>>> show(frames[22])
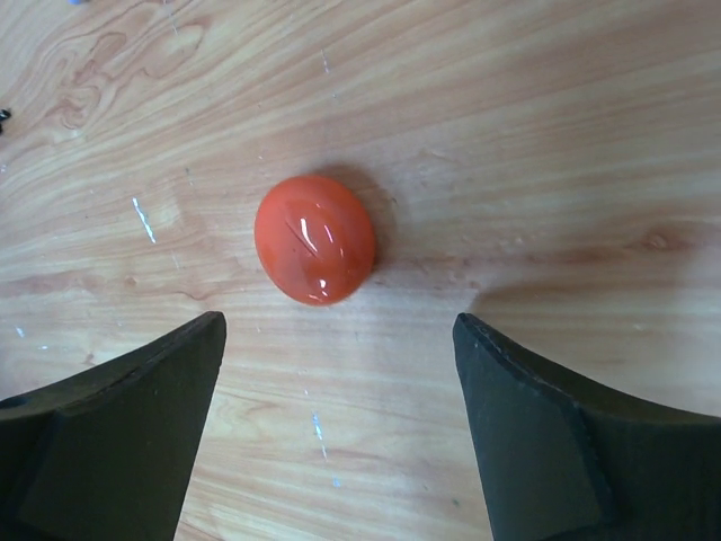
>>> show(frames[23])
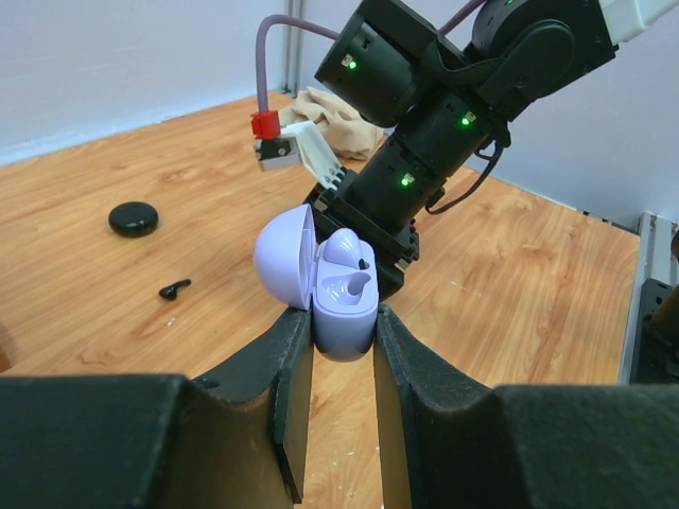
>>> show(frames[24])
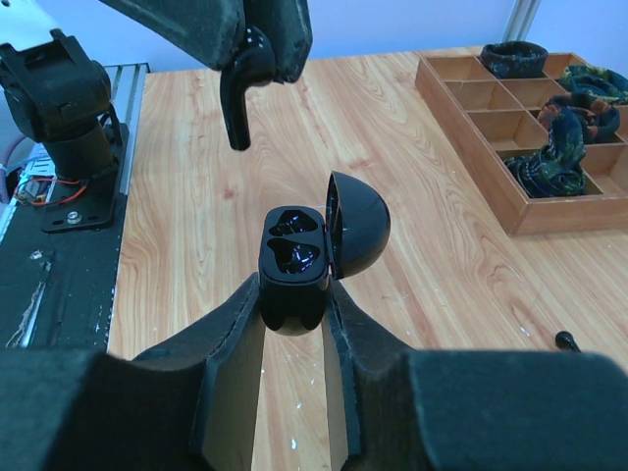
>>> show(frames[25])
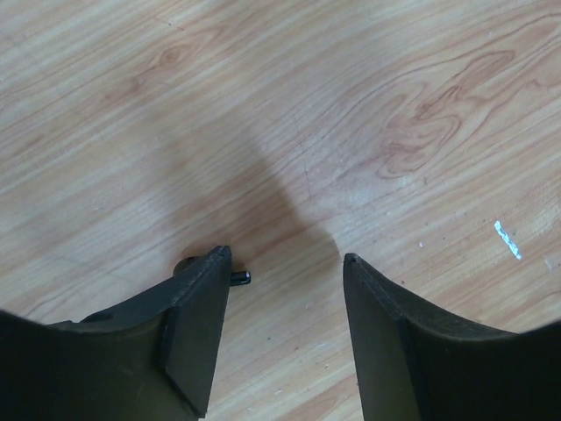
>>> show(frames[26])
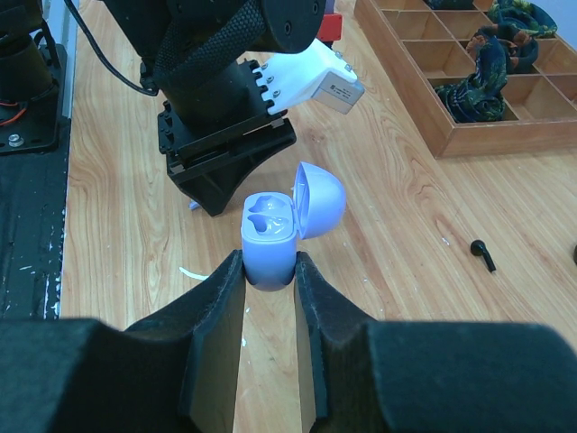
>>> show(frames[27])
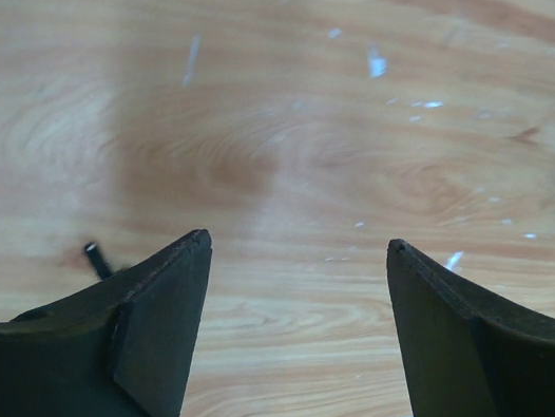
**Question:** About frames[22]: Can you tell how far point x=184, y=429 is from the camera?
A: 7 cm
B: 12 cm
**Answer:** B: 12 cm

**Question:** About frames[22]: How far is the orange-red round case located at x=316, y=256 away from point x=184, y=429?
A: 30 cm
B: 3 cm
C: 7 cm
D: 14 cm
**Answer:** C: 7 cm

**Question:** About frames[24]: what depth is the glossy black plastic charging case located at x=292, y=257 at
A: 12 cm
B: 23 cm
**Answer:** A: 12 cm

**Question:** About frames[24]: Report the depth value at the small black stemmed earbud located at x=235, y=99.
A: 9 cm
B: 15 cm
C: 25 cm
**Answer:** A: 9 cm

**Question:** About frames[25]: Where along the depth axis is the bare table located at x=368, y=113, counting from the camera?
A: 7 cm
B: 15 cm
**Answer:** B: 15 cm

